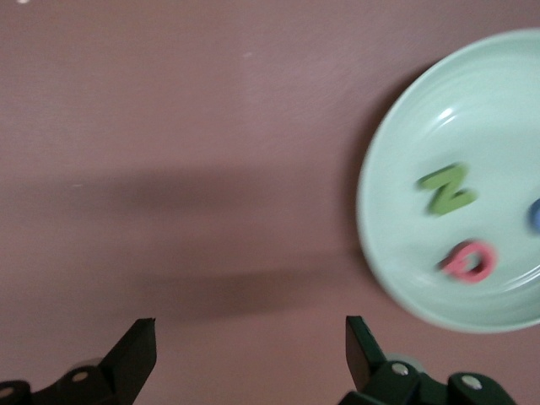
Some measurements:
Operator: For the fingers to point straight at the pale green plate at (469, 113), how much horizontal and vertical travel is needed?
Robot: Right: 148 mm, up: 114 mm.
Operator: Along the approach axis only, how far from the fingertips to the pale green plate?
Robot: 72 mm.
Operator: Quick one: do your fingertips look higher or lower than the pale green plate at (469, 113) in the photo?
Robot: Lower.
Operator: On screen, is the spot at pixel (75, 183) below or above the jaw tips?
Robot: Above.
